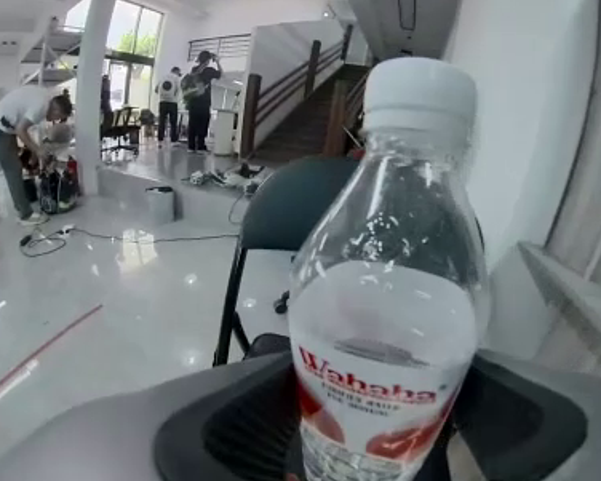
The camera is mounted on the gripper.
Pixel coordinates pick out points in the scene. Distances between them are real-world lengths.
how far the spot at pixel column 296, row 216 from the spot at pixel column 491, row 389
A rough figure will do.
Around 38 cm, point to point.
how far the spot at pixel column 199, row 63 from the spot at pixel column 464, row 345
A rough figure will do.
Around 458 cm, point to point.
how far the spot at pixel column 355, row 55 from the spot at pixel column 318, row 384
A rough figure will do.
Around 721 cm, point to point.
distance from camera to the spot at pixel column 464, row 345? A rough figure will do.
I'd say 5 cm.
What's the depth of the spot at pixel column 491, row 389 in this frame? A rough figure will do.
Depth: 5 cm.
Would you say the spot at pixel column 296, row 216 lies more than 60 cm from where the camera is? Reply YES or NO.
NO
